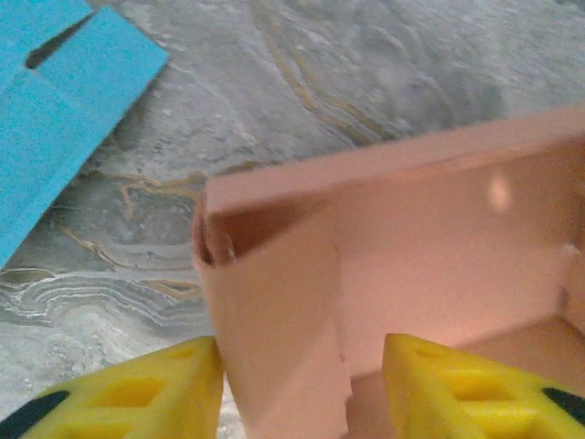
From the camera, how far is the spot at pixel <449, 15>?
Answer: 13.9 cm
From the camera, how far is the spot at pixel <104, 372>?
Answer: 7.0 cm
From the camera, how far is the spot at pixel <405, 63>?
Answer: 13.9 cm
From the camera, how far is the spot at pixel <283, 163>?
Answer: 13.7 cm
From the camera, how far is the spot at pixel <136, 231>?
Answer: 13.1 cm
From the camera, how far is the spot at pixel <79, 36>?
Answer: 10.7 cm
